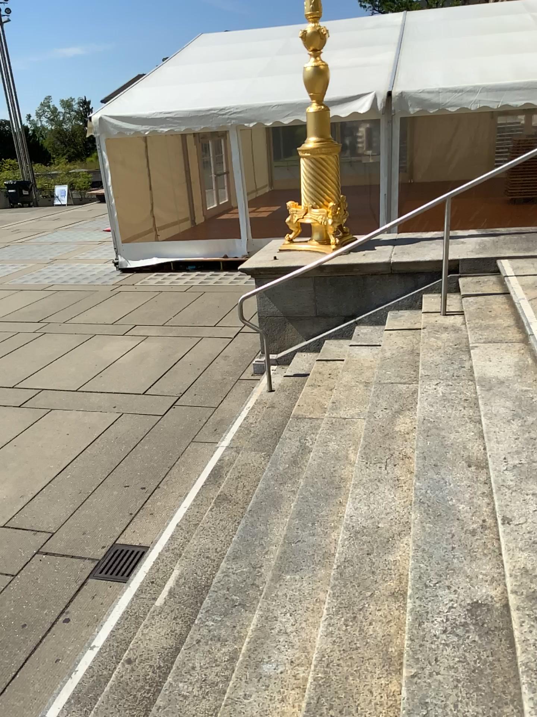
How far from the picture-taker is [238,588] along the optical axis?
8.98ft

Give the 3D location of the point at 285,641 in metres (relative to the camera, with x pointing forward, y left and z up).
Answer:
(2.24, -0.07, -1.09)

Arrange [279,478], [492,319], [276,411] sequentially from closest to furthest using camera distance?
[279,478], [492,319], [276,411]

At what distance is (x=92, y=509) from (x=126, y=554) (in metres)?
0.62

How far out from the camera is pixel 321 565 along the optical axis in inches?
102

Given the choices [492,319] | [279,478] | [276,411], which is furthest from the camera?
[276,411]

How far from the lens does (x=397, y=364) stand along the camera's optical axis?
4426mm

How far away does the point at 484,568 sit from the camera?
211 cm

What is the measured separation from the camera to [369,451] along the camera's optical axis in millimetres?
3305

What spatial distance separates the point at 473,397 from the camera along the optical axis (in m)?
3.21

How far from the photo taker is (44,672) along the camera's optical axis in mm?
2809

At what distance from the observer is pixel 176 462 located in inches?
176

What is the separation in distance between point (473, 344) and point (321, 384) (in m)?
1.34

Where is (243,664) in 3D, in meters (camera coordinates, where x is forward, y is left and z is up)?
(2.20, 0.09, -1.16)

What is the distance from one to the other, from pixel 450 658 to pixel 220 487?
223cm

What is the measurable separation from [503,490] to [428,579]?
1.73 ft

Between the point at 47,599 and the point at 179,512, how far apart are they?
2.86 ft

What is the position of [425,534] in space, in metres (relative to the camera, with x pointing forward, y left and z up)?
(2.34, -0.62, -0.73)

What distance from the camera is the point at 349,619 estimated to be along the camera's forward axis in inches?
84.6

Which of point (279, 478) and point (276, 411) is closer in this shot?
point (279, 478)

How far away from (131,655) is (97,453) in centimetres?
230

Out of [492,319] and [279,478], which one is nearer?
[279,478]
